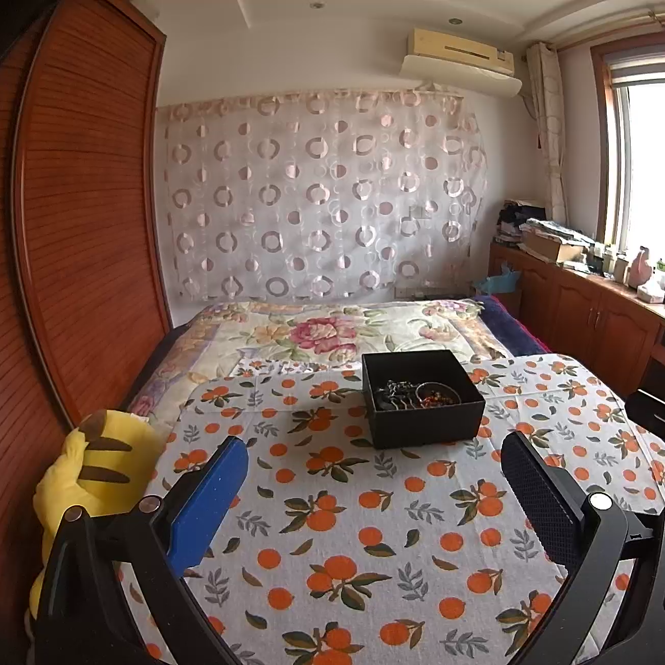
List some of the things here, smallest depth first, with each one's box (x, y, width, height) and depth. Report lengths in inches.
1. black box: [362, 350, 123, 99], 13.4 in
2. wooden cabinet: [588, 289, 71, 108], 44.6 in
3. floral bedspread: [130, 300, 378, 135], 45.7 in
4. wooden cabinet: [550, 271, 51, 96], 56.6 in
5. cardboard box: [523, 230, 61, 32], 61.7 in
6. patterned curtain: [158, 91, 328, 210], 74.8 in
7. blue plastic bag: [473, 262, 48, 33], 75.0 in

